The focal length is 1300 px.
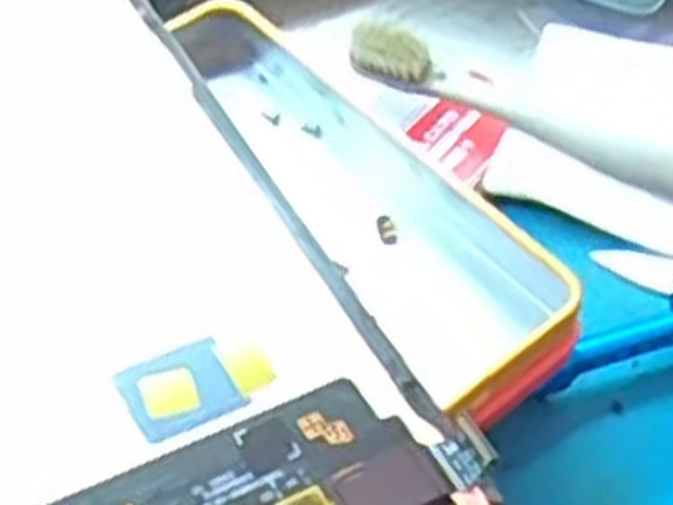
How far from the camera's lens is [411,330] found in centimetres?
22.7

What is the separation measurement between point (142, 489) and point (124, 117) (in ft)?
0.248

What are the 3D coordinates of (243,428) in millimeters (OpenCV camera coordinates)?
(-14, 26, 193)

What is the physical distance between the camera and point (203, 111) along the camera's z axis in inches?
9.25

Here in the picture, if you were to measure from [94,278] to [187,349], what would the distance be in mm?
21

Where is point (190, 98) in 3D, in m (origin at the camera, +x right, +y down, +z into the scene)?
(-0.026, -0.028, 0.237)

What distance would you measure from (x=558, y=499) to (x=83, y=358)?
3.37 inches

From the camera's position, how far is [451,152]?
282 millimetres

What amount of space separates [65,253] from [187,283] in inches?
0.83

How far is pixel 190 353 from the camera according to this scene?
20.0 cm

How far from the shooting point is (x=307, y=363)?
0.201 m

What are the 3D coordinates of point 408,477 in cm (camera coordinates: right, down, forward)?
(1.1, 3.3, 19.0)

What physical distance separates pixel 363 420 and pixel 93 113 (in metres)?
0.079

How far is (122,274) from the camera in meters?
0.211

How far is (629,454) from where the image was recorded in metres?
0.231

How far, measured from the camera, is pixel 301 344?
0.668 ft

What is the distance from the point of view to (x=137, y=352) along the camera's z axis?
20.0cm
